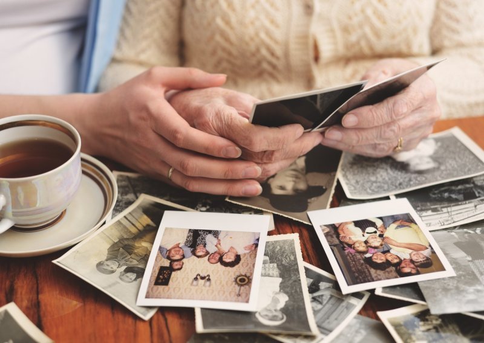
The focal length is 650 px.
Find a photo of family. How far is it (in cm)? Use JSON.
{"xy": [378, 245], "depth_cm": 50.3}
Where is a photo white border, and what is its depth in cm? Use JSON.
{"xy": [368, 214], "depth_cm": 53.1}
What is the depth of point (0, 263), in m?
0.49
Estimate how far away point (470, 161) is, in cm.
58.7
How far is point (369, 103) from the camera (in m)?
0.56
